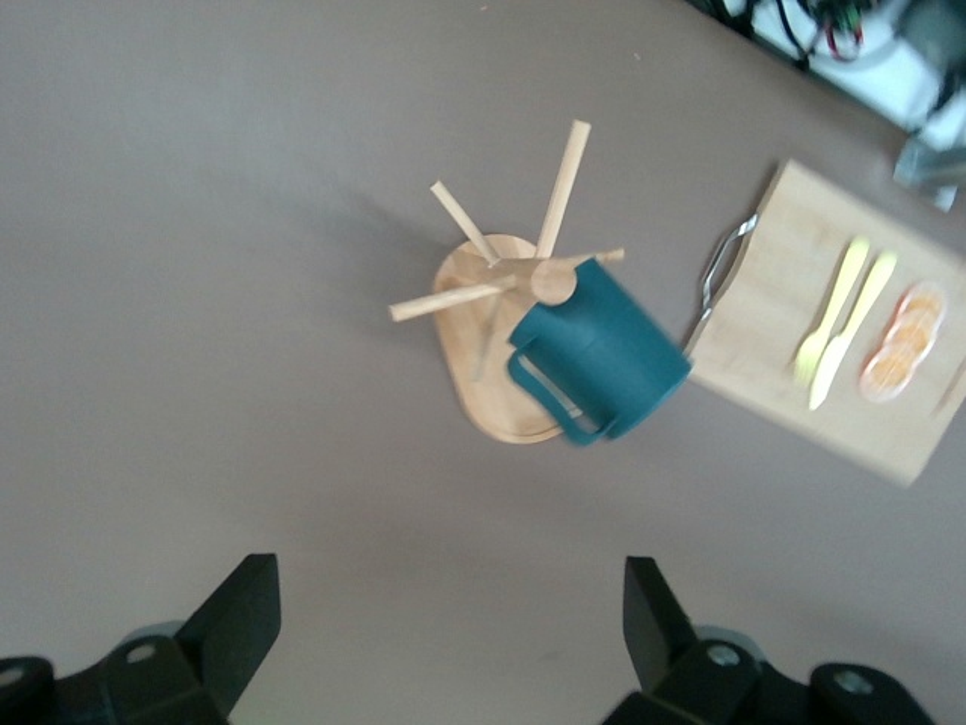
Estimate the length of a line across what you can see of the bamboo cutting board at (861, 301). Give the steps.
True span ≈ 24.5 cm
Edge pixels: (795, 431), (901, 225)
Span in pixels = √((901 - 795)² + (431 - 225)²) = 232 px
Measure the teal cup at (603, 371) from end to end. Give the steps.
True span ≈ 9.0 cm
Edge pixels: (539, 303), (646, 416)
Span in pixels = √((646 - 539)² + (416 - 303)²) = 156 px
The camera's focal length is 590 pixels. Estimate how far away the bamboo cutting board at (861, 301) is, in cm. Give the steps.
Depth = focal length × true span / span in pixels = 590 × 24.5 / 232 = 62.3 cm
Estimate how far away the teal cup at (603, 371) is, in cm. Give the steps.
Depth = focal length × true span / span in pixels = 590 × 9.0 / 156 = 34.0 cm
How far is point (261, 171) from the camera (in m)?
0.545
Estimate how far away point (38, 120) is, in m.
0.515
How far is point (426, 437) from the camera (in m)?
0.610
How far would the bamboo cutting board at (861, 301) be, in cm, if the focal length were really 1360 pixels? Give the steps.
Depth = focal length × true span / span in pixels = 1360 × 24.5 / 232 = 143.6 cm
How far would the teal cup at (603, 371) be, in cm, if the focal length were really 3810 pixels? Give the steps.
Depth = focal length × true span / span in pixels = 3810 × 9.0 / 156 = 219.8 cm
